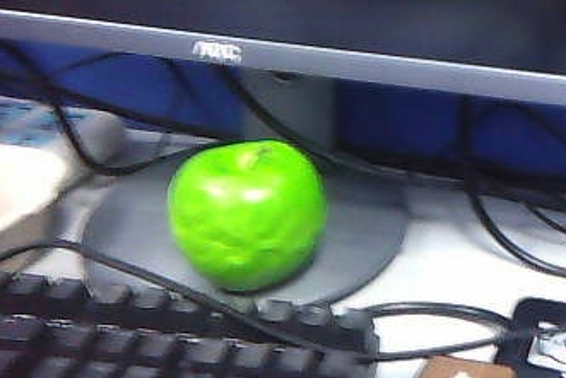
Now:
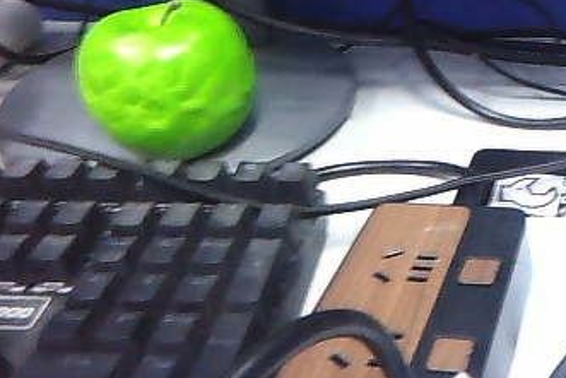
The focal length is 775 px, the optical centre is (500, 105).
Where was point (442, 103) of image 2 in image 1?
[487, 244]
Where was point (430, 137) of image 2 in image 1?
[475, 280]
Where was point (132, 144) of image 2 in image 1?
[210, 274]
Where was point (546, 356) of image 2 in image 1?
out of view
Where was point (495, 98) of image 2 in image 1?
[537, 243]
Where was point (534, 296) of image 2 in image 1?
out of view
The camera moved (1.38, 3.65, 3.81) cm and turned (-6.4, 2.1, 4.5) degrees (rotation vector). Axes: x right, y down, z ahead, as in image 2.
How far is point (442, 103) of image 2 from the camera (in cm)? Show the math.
Same point in image 1: (487, 244)
Lens distortion: small
Corrected for the turn = (487, 244) rotated by (6.4, -2.1, -4.5) degrees = (466, 158)
Shift in y = 158 - 103 = 55 px
Pixels from centre = 158 - 105 = 53 px
Depth = (focal length * move down - pixels from centre * move ahead) / shift = (775 * 3.65 - 53 * 3.81) / 55 = (2828.75 - 201.93) / 55 = 2626.82 / 55 = 47.8 cm
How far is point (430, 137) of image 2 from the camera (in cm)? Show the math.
Same point in image 1: (475, 280)
Lens distortion: small
Corrected for the turn = (475, 280) rotated by (6.4, -2.1, -4.5) degrees = (457, 194)
Shift in y = 194 - 137 = 57 px
Pixels from centre = 194 - 105 = 89 px
Depth = (focal length * move down - pixels from centre * move ahead) / shift = (775 * 3.65 - 89 * 3.81) / 57 = (2828.75 - 339.09) / 57 = 2489.66 / 57 = 43.7 cm
